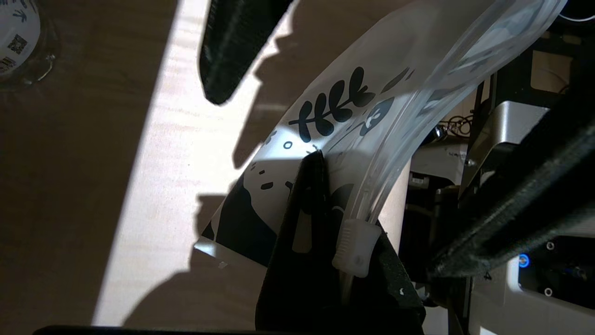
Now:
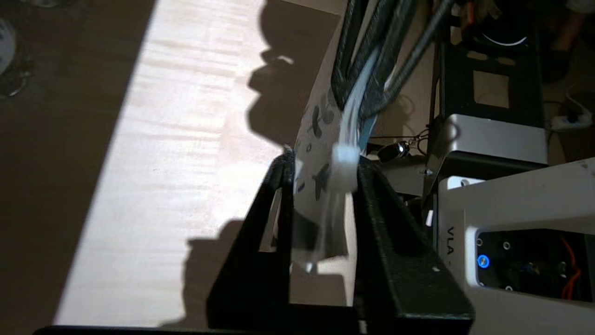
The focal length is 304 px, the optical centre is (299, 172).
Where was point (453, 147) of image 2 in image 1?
[502, 138]
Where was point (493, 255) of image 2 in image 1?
[534, 255]
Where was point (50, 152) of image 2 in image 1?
[81, 143]
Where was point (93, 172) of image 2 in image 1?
[125, 166]
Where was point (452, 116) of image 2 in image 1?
[504, 103]
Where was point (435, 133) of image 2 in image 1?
[481, 121]
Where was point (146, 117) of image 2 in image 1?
[179, 105]
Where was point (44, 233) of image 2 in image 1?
[79, 230]
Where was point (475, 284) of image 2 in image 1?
[516, 287]
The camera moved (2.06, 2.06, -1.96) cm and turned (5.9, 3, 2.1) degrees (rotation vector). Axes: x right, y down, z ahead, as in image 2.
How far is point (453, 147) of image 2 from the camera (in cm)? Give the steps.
Same point in image 1: (502, 138)
Lens distortion: small
Corrected for the turn = (502, 138) rotated by (-5.9, -3, -2.1) degrees = (478, 163)
Disparity in x = 478 - 453 = 25 px
Pixels from centre = 478 - 299 = 179 px
Depth = (focal length × move right - pixels from centre × move ahead) / disparity = (304 × 2.06 - 179 × (-1.96)) / 25 = (626.24 - (-350.84)) / 25 = 977.08 / 25 = 39.1 cm
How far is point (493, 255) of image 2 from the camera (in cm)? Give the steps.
Same point in image 1: (534, 255)
Lens distortion: small
Corrected for the turn = (534, 255) rotated by (-5.9, -3, -2.1) degrees = (520, 277)
Disparity in x = 520 - 493 = 27 px
Pixels from centre = 520 - 299 = 221 px
Depth = (focal length × move right - pixels from centre × move ahead) / disparity = (304 × 2.06 - 221 × (-1.96)) / 27 = (626.24 - (-433.16)) / 27 = 1059.4 / 27 = 39.2 cm
